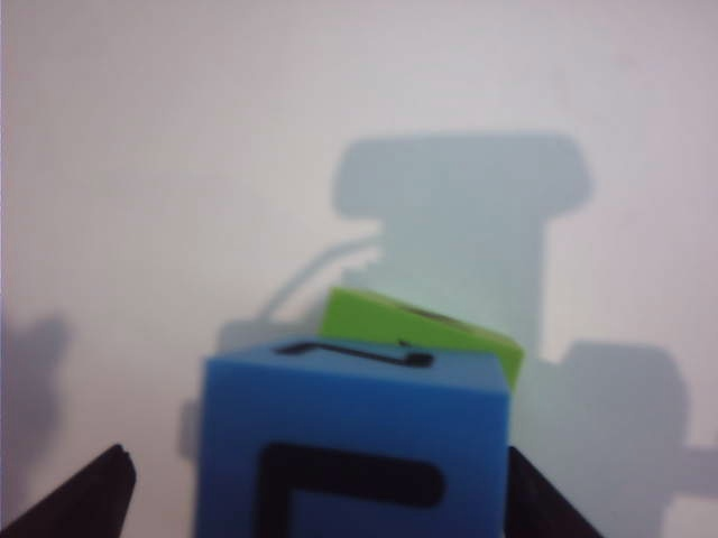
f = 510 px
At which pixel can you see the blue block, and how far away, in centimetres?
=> (349, 450), 8.2 centimetres
